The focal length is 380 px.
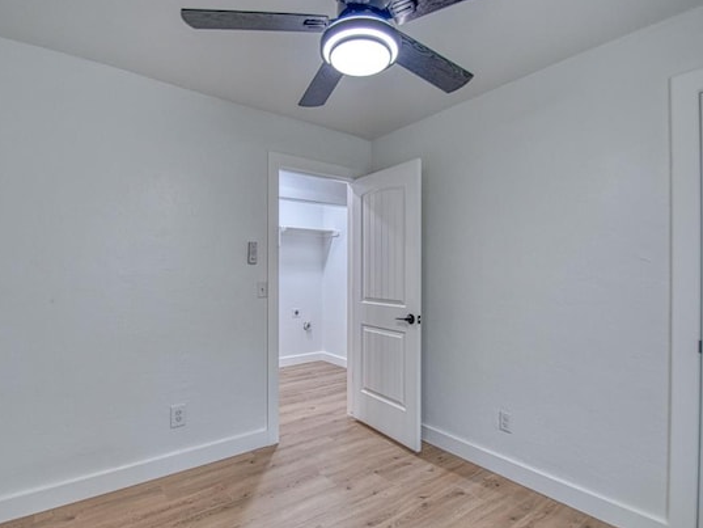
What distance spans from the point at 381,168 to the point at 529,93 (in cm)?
128

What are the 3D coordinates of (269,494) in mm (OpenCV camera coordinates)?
(-472, 1301, 2129)

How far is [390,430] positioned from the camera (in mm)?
2885

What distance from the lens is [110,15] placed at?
1668 mm

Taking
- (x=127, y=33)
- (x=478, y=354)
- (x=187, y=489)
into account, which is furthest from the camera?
(x=478, y=354)

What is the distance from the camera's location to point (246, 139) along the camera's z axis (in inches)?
104

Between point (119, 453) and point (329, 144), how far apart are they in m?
2.57

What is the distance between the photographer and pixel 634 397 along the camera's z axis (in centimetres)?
197

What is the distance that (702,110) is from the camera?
180 cm

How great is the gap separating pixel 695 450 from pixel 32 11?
11.6ft

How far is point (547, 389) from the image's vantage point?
2.26m

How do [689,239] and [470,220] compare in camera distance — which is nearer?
[689,239]

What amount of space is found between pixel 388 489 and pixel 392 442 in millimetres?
615

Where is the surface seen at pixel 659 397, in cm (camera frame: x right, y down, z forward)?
(144, 63, 190)

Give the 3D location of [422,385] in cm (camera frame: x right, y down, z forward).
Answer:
(53, 93, 295)

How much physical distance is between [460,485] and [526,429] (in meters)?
0.52

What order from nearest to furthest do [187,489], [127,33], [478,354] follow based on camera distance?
[127,33]
[187,489]
[478,354]

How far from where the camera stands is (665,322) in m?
1.88

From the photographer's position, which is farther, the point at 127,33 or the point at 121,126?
the point at 121,126

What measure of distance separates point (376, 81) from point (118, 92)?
1529mm

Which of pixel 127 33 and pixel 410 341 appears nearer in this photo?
pixel 127 33

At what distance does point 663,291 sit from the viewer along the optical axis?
189cm

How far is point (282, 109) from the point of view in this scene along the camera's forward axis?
2713mm
